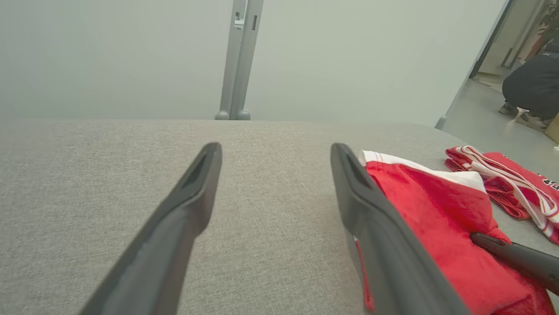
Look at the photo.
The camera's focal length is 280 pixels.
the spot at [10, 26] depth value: 47 centimeters
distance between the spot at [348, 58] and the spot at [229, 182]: 68 centimeters
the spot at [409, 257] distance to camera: 7 centimeters
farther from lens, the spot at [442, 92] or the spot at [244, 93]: the spot at [442, 92]
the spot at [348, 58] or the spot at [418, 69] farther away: the spot at [418, 69]
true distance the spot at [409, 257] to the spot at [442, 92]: 125 centimeters
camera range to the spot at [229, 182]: 30 centimeters
